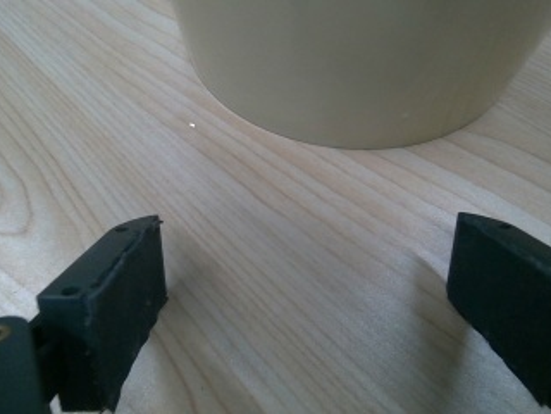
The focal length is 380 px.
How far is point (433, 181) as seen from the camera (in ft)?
0.390

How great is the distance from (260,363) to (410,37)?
86 mm

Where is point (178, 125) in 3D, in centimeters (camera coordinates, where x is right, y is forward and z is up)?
(-3.4, 13.1, 2.9)

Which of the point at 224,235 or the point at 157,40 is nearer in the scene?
the point at 224,235

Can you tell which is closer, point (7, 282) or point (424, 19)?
point (424, 19)

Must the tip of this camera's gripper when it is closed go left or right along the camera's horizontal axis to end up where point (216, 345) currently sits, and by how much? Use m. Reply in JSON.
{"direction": "left", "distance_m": 0.023}

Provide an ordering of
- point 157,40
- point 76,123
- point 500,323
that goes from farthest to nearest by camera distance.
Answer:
point 157,40
point 76,123
point 500,323

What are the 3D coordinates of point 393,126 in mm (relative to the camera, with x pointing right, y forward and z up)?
(36, 115, 25)

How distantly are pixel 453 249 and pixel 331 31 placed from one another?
0.058 meters

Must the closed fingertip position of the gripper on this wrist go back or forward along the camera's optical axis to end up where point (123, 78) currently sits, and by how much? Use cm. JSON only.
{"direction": "forward", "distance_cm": 3.0}

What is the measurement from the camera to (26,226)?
111 millimetres

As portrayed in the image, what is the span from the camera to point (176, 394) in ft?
0.294

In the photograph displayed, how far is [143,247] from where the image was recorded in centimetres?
7.6

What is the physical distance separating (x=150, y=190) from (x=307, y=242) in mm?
52

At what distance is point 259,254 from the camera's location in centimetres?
10.7

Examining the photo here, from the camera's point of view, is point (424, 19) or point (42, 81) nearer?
point (424, 19)

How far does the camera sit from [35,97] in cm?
13.7

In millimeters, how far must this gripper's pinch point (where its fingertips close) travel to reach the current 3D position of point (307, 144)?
31

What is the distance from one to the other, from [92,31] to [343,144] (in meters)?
0.118

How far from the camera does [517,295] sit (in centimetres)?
6.7

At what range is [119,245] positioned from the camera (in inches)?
2.80

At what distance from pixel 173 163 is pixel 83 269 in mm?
65

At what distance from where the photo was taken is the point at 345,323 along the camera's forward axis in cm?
9.8

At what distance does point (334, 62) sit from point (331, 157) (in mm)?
35

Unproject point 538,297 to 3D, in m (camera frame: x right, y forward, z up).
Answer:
(0.044, 0.062, -0.015)

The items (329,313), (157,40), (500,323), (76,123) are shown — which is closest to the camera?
(500,323)

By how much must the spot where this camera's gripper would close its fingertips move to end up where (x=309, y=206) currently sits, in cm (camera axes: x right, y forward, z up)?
(0.2, 0.2, 0.7)
